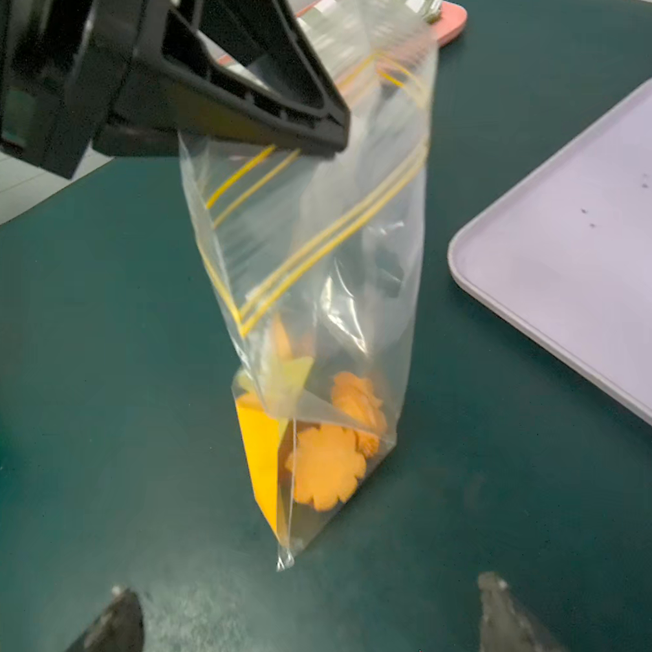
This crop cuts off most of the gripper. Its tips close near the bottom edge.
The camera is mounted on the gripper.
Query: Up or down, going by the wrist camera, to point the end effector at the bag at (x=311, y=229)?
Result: up
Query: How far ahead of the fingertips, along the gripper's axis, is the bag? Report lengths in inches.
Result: 3.2 in
